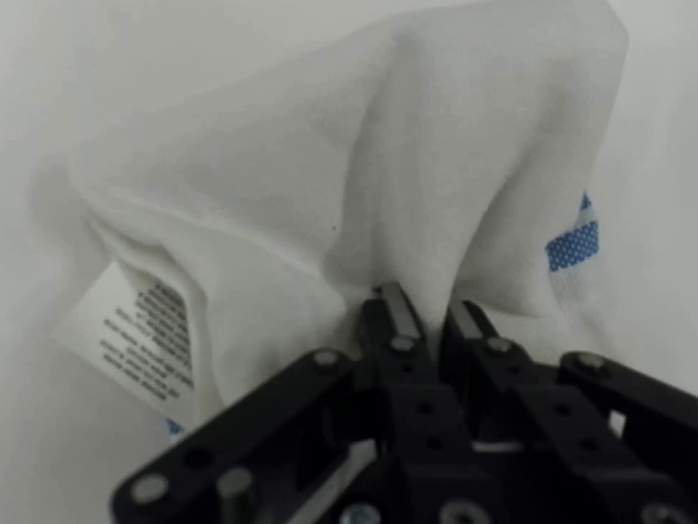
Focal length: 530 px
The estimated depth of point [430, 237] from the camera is 148 mm.
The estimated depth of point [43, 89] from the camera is 163 mm.
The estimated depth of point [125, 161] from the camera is 149 mm.
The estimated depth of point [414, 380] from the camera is 115 mm.
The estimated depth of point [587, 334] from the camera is 187 mm.
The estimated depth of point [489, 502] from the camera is 75 mm.
